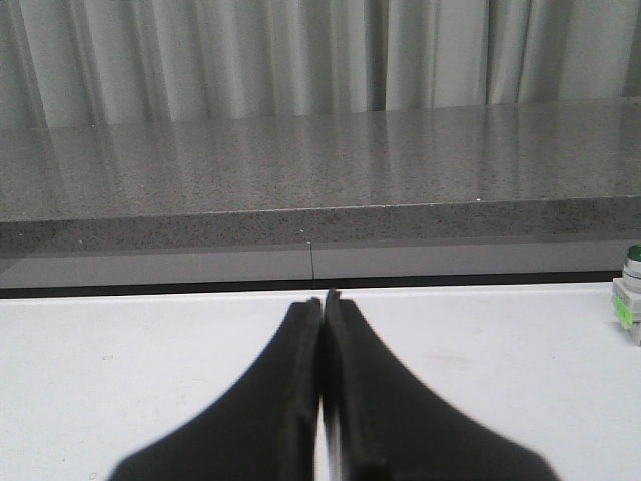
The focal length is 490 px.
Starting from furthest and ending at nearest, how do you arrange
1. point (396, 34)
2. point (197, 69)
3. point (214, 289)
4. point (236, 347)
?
point (197, 69), point (396, 34), point (214, 289), point (236, 347)

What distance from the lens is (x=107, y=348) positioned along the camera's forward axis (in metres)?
0.472

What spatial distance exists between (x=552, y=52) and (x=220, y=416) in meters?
1.154

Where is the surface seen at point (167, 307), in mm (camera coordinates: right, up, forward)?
(-167, -97, 537)

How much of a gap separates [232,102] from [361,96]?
0.285 metres

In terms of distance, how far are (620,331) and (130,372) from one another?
0.433m

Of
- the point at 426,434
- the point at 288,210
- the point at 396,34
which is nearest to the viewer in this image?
the point at 426,434

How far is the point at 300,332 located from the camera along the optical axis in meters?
0.103

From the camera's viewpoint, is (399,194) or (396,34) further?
(396,34)

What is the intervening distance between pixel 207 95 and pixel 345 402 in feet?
3.685

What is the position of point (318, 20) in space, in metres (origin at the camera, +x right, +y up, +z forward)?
(-0.005, 0.412, 1.030)

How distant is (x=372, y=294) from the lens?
53.2cm

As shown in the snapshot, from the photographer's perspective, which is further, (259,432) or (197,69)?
(197,69)

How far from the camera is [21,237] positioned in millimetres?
548

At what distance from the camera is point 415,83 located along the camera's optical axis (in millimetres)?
1068

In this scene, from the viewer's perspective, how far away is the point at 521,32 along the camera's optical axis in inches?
39.19

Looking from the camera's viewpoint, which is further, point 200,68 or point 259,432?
point 200,68

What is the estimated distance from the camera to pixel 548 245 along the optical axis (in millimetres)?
516

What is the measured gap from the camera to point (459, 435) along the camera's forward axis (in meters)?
0.065

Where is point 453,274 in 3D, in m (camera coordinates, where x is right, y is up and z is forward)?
(0.145, -0.061, 0.541)

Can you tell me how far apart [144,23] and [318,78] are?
15.48 inches

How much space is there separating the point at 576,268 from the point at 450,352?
0.642ft

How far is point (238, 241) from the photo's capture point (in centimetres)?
53.3
